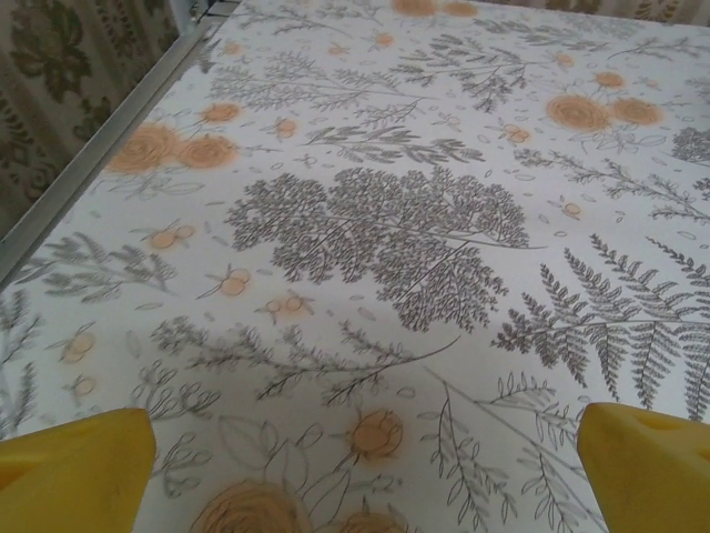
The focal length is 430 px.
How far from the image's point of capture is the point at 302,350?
0.600ft

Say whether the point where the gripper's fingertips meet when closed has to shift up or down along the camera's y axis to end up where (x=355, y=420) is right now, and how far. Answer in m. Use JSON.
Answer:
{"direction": "down", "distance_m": 0.025}

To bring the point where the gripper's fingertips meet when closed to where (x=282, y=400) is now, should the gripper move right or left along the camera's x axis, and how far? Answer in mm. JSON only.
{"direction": "left", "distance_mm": 32}

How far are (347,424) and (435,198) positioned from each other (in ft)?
0.429

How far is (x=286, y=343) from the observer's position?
0.185 m

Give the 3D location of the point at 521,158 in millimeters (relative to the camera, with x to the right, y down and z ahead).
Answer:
(98, -66, 259)

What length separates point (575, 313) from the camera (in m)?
0.196

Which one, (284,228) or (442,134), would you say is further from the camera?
(442,134)

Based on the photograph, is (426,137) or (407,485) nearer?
(407,485)

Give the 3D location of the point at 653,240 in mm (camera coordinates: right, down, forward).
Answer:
(154, -14, 223)

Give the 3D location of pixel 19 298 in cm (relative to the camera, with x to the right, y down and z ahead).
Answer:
(-15.5, 1.4, 19.5)

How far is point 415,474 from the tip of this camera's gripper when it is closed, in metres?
0.076

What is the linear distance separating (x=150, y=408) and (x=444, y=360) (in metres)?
0.119

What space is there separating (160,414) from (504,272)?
0.534 ft

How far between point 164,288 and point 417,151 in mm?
161

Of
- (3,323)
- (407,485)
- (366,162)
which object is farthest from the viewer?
(366,162)

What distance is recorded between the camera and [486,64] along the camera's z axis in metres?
0.322

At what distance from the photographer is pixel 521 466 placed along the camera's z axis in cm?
15.8

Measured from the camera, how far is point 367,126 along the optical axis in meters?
0.275

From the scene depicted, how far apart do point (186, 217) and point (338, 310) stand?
0.098m

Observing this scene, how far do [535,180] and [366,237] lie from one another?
107 mm

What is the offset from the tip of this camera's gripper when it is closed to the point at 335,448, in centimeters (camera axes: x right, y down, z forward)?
(-1.0, 3.3, 6.6)

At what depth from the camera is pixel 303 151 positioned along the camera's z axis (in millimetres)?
259

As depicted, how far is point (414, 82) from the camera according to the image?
1.003ft

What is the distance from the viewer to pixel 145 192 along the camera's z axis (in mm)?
236

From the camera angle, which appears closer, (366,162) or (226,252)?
(226,252)

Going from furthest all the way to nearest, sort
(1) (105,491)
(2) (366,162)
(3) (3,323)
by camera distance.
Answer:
(2) (366,162) → (3) (3,323) → (1) (105,491)
